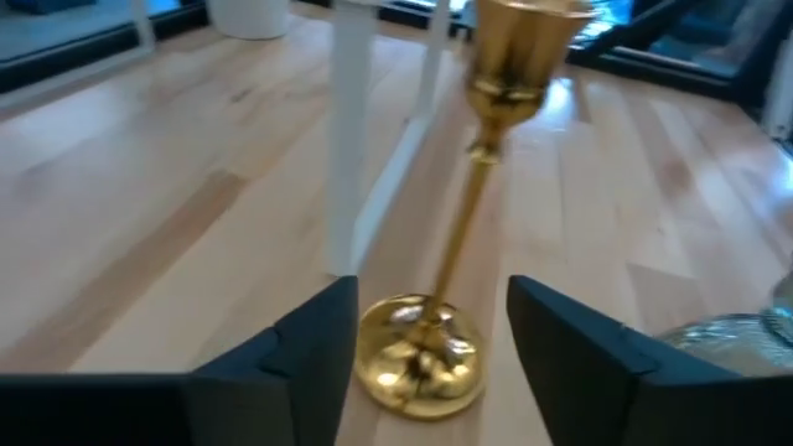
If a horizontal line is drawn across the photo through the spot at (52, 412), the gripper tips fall above it.
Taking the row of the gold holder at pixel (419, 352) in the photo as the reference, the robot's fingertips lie above it.
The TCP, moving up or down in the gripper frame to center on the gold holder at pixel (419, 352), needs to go 6.8 cm down.
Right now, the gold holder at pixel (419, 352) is 9.5 cm from the gripper tips.
